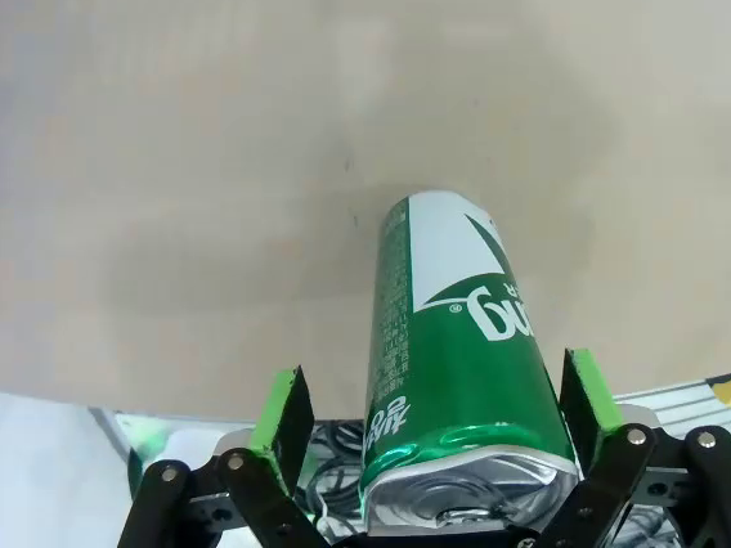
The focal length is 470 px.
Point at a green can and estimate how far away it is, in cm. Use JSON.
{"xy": [466, 448], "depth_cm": 8.8}
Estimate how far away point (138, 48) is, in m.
0.168
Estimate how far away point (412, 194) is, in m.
0.201
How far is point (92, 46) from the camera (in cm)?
16.5
